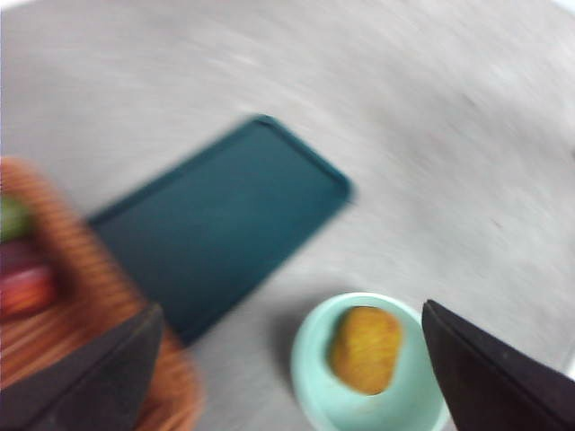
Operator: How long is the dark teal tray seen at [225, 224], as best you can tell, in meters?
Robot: 0.242m
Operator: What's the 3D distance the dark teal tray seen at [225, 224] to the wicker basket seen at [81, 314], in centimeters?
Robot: 15.0cm
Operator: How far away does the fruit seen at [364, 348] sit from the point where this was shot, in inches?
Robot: 13.0in
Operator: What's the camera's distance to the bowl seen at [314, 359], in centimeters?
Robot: 36.4cm
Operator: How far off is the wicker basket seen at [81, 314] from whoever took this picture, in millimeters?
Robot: 349mm
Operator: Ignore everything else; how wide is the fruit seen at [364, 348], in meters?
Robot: 0.053m
